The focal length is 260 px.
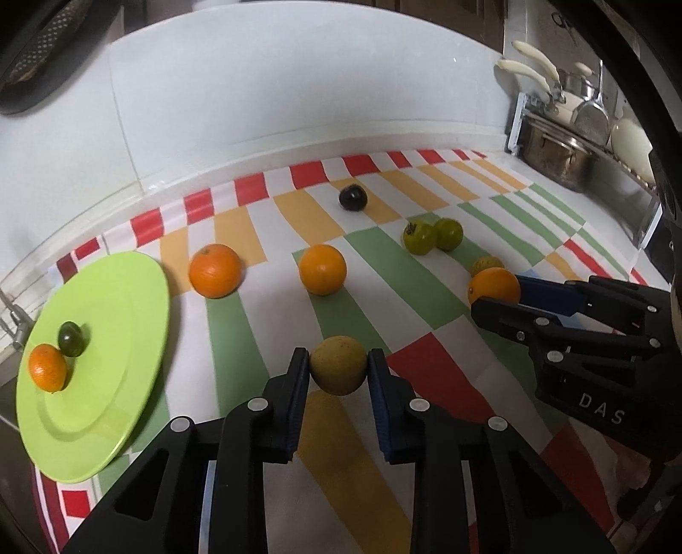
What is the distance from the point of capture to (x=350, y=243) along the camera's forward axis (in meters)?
0.220

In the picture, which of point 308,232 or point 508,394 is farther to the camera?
point 308,232

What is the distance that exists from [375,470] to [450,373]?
0.070 m

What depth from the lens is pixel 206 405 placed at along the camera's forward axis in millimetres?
126

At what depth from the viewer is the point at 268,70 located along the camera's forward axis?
0.698ft

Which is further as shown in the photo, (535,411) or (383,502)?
(535,411)

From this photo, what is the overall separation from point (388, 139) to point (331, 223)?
204 mm

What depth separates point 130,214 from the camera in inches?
8.97

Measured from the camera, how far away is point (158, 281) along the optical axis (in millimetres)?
167

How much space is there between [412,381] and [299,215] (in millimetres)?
188

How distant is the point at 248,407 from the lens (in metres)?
0.076

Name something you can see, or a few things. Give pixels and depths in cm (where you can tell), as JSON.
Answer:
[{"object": "round yellow-brown fruit", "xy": [338, 375], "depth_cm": 10.8}, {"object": "striped cloth", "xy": [239, 333], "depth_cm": 16.1}, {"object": "dark green fruit", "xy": [71, 339]}, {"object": "lime-green plate", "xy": [119, 341], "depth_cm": 14.5}, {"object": "dark plum", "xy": [353, 198], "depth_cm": 24.4}]

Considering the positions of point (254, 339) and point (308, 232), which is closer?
point (254, 339)

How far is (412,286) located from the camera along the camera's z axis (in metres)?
0.186

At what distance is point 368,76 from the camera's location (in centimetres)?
26.8

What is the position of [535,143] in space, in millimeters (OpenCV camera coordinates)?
(432, -320, 382)

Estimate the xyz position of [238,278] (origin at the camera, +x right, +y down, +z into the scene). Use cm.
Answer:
(-7.1, -0.8, 18.0)

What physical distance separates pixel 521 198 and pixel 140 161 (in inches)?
19.83
